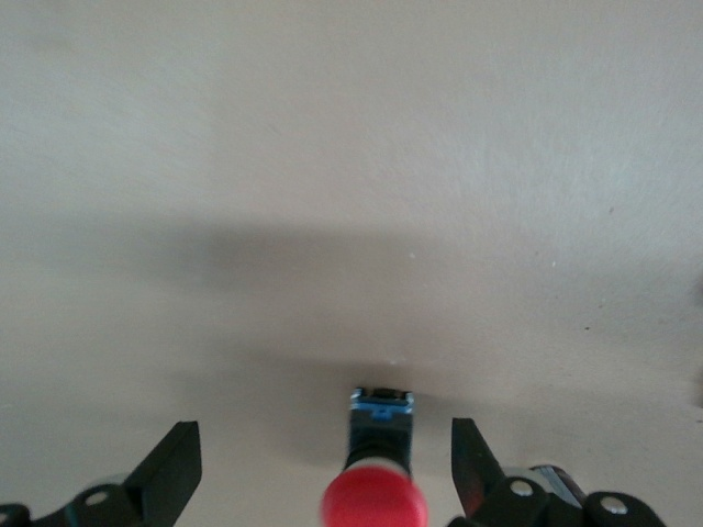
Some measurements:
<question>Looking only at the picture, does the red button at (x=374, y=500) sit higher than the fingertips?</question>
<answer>no</answer>
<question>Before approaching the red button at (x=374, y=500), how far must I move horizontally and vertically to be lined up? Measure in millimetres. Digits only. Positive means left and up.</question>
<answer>(-17, -19)</answer>
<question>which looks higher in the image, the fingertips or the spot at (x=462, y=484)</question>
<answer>the fingertips</answer>
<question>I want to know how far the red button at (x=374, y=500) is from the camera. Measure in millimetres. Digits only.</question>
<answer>150</answer>
